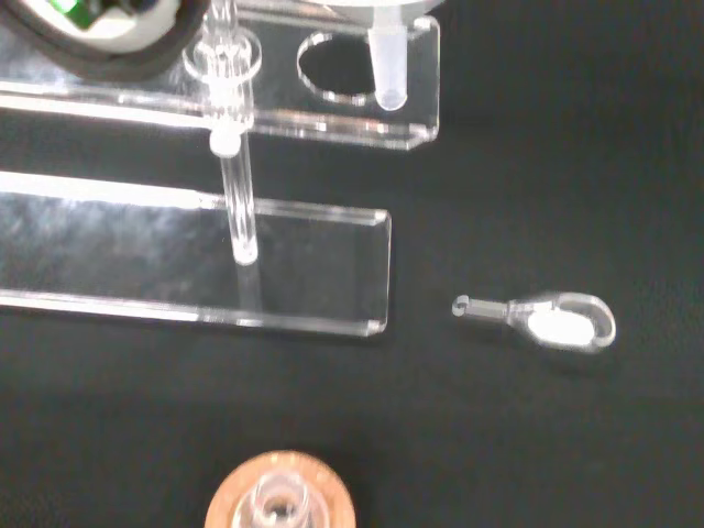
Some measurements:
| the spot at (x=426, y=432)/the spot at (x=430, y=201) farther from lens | The spot at (x=430, y=201). |
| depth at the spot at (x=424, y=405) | 42 cm. |
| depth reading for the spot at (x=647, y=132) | 56 cm. |
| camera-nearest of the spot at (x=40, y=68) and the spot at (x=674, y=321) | The spot at (x=40, y=68). |
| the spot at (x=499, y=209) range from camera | 51 cm. |
